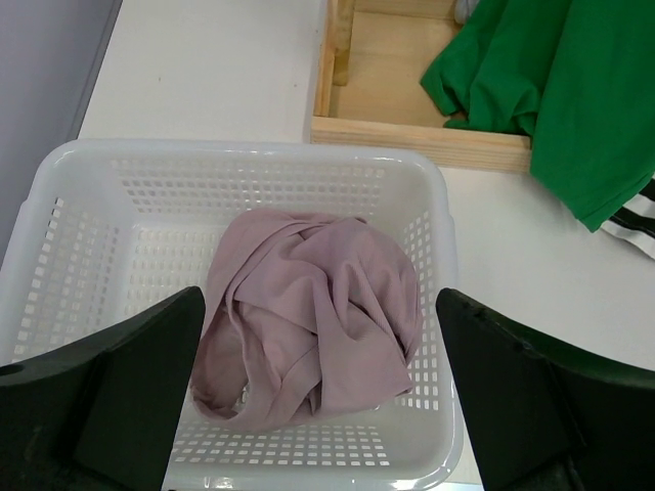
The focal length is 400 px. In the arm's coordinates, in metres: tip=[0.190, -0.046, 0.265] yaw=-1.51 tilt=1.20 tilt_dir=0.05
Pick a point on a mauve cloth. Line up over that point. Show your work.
Mauve cloth: at (314, 319)
Spot straight below the gripper: (319, 343)
Error right in the picture ≈ -0.005 m
Error up in the picture ≈ 0.019 m
Picture right, in the arm's axes = (cos(yaw), sin(yaw)) = (cos(-1.51), sin(-1.51)) = (0.061, -0.998)
Picture up, in the arm's axes = (-sin(yaw), cos(yaw)) = (0.998, 0.061)
Move = error right × picture right + error up × picture up = -0.005 × (0.061, -0.998) + 0.019 × (0.998, 0.061) = (0.019, 0.006) m
Goal = tip + move = (0.190, -0.046) + (0.019, 0.006) = (0.209, -0.040) m
Distance to move = √(0.019² + 0.006²) = 0.01992 m
Lined up to begin with (within 0.02 m)? 0.01992 < 0.02, so yes
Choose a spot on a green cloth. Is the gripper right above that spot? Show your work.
Green cloth: at (569, 63)
Spot straight below the gripper: (319, 343)
Error right in the picture ≈ 0.215 m
Error up in the picture ≈ 0.242 m
Picture right, in the arm's axes = (cos(yaw), sin(yaw)) = (cos(-1.51), sin(-1.51)) = (0.061, -0.998)
Picture up, in the arm's axes = (-sin(yaw), cos(yaw)) = (0.998, 0.061)
Move = error right × picture right + error up × picture up = 0.215 × (0.061, -0.998) + 0.242 × (0.998, 0.061) = (0.255, -0.200) m
Goal = tip + move = (0.190, -0.046) + (0.255, -0.200) = (0.445, -0.246) m
Distance to move = √(0.255² + (-0.200)²) = 0.324 m
Lined up (within 0.02 m)? 0.324 ≥ 0.02, so no
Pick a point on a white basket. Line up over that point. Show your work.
White basket: at (121, 224)
Spot straight below the gripper: (319, 343)
Error right in the picture ≈ -0.208 m
Error up in the picture ≈ 0.125 m
Picture right, in the arm's axes = (cos(yaw), sin(yaw)) = (cos(-1.51), sin(-1.51)) = (0.061, -0.998)
Picture up, in the arm's axes = (-sin(yaw), cos(yaw)) = (0.998, 0.061)
Move = error right × picture right + error up × picture up = -0.208 × (0.061, -0.998) + 0.125 × (0.998, 0.061) = (0.112, 0.215) m
Goal = tip + move = (0.190, -0.046) + (0.112, 0.215) = (0.302, 0.169) m
Distance to move = √(0.112² + 0.215²) = 0.242 m
Lined up to begin with (within 0.02 m)? 0.242 ≥ 0.02, so no
